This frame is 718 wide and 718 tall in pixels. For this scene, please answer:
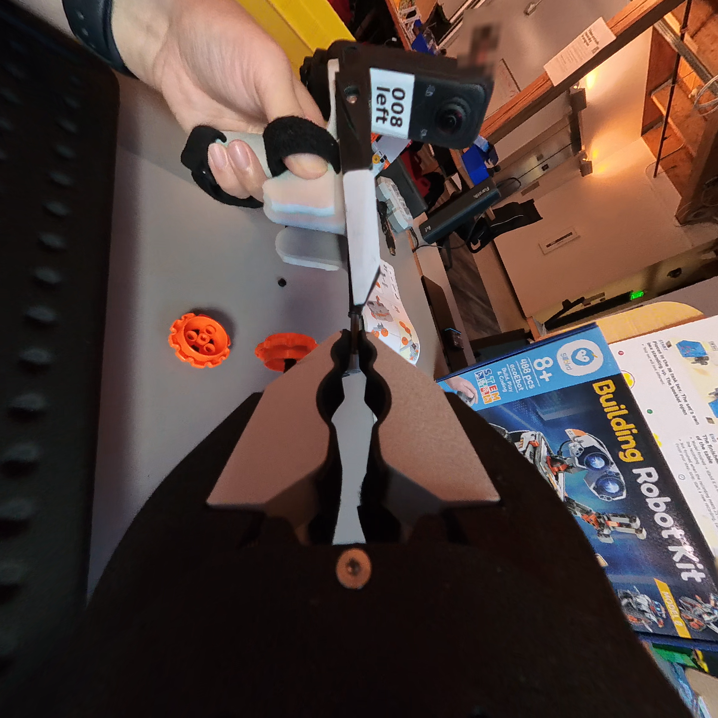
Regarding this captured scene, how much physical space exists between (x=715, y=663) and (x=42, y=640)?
2.426m

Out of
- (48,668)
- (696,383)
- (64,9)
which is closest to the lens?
(48,668)

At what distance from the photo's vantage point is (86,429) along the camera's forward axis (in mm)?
141

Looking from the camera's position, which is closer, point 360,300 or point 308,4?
point 360,300

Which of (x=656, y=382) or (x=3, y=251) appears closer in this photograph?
(x=3, y=251)

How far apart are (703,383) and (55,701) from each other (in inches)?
24.25

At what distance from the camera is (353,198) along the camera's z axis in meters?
0.147

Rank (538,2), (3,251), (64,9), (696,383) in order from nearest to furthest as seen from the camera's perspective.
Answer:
(3,251) < (64,9) < (696,383) < (538,2)

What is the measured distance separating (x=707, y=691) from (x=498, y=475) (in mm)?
2291

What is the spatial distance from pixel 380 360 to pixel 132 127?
0.962ft

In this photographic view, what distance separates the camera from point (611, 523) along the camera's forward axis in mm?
328

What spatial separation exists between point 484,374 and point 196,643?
0.447 meters

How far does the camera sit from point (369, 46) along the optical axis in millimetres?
194

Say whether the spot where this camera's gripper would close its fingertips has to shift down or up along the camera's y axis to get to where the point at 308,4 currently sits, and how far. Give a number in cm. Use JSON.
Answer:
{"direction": "up", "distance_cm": 48.6}

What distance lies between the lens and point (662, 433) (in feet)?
1.340

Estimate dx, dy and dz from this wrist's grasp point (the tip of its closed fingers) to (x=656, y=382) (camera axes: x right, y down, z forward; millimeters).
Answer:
(416, 46, 266)

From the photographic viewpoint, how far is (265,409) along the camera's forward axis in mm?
89

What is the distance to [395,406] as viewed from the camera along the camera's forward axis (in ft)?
0.293

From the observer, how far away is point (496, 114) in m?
2.936

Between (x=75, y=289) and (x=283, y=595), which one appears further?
(x=75, y=289)

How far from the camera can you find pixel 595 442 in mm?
347

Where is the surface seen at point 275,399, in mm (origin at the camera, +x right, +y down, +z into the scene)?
(-26, 12, 92)

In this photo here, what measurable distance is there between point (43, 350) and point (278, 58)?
0.600 feet

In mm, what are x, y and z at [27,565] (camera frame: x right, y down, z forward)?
(-125, 78, 113)

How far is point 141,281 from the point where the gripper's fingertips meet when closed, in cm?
15.8

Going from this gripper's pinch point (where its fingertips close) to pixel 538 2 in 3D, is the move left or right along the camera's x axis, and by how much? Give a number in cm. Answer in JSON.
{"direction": "right", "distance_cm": 278.9}

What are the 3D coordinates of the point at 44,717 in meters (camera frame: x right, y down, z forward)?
(-0.041, 0.047, 0.039)
